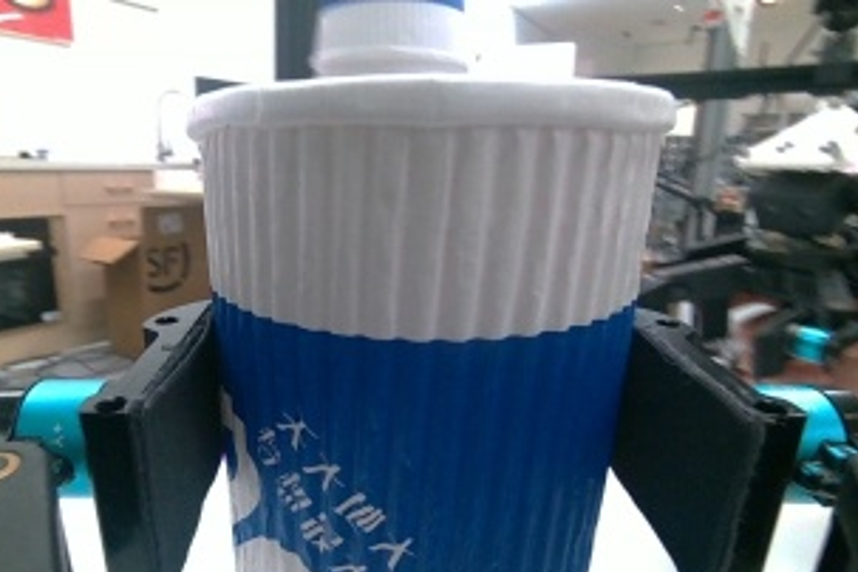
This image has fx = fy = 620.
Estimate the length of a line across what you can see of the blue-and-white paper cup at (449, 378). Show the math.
True size ≈ 5.3 cm
Edges: (225, 378), (621, 378)
Size in the image = 621 − 225 = 396 px
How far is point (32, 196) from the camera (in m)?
2.507
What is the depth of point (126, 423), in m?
0.068
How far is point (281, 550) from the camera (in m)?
0.082
